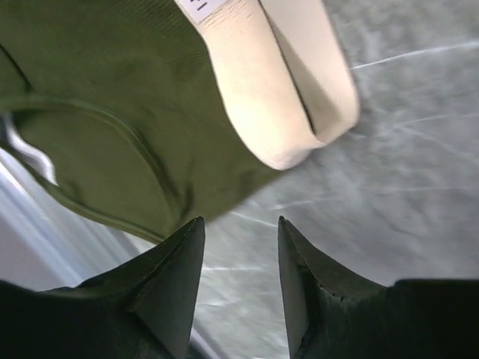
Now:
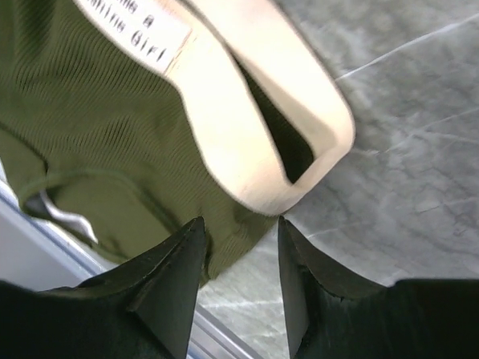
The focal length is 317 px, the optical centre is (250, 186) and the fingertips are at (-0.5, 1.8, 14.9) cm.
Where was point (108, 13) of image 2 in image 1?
out of view
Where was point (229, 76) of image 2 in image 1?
[263, 41]
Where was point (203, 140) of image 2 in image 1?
[228, 90]
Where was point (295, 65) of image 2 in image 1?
[320, 48]
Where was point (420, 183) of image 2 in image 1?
[390, 169]
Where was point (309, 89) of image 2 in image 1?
[326, 71]
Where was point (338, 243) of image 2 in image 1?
[311, 214]
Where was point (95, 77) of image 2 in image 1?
[123, 8]
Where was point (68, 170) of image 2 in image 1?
[54, 96]
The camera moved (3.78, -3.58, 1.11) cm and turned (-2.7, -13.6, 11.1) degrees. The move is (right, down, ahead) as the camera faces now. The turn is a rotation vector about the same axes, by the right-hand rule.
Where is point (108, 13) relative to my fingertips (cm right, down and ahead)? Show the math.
Same point in image 1: out of view, so can't triangulate
Depth ≈ 14.6 cm
Right of the camera = (x - centre x) * depth / focal length = (108 - 250) * 14.6 / 317 = -6.5 cm
Down from the camera = (y - centre y) * depth / focal length = (13 - 186) * 14.6 / 317 = -8.0 cm
From the fingertips = (right, down, depth) - fingertips = (-6.5, -8.0, 14.6) - (-0.5, 1.8, 14.9) = (-6.0, -9.8, -0.3) cm
Is that point where the fingertips would close? no
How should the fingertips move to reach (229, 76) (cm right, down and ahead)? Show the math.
Same point in image 1: (263, 41)
Lens distortion: small
With the camera's turn undone = (263, 41) rotated by (2.7, 13.6, -11.1) degrees = (310, 11)
Shift in x = 310 - 229 = 81 px
Pixels from centre = 310 - 250 = 60 px
Depth = (focal length * move right - pixels from centre * move ahead) / shift = (317 * 3.78 - 60 * 1.11) / 81 = (1198.26 - 66.6) / 81 = 1131.66 / 81 = 14.0 cm
Right of the camera = (x - centre x) * depth / focal length = (229 - 250) * 14.0 / 317 = -0.9 cm
Down from the camera = (y - centre y) * depth / focal length = (76 - 186) * 14.0 / 317 = -4.9 cm
From the fingertips = (right, down, depth) - fingertips = (-0.9, -4.9, 14.0) - (-0.5, 1.8, 14.9) = (-0.4, -6.7, -0.9) cm
Is that point where the fingertips would close? no
